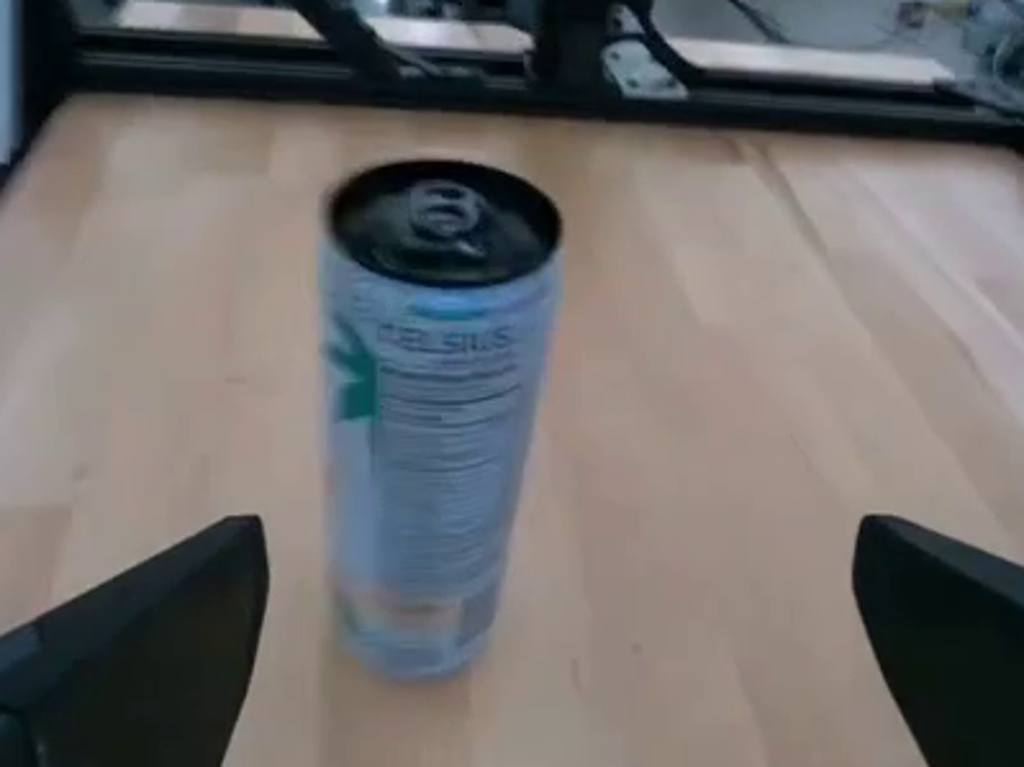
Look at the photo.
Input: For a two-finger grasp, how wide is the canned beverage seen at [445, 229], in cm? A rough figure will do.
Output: 5 centimetres.
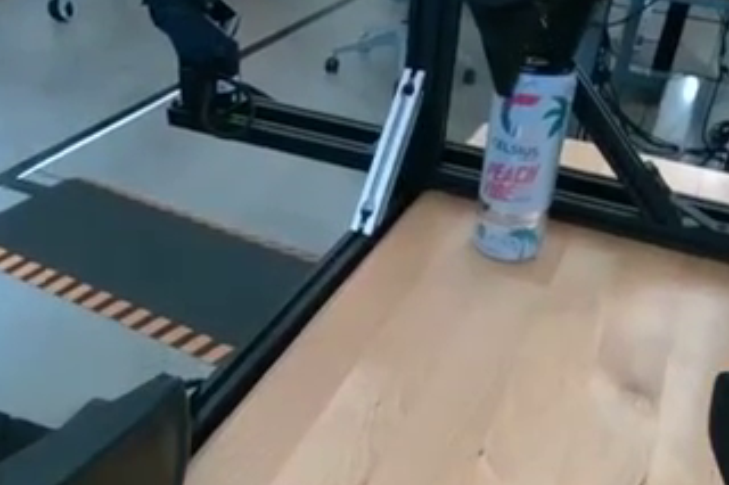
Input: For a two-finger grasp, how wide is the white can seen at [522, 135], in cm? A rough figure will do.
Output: 5 centimetres.
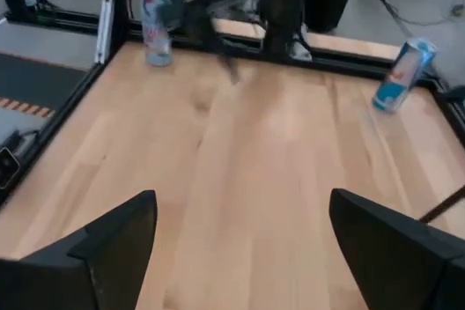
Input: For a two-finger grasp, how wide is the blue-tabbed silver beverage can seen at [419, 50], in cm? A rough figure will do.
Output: 5 centimetres.
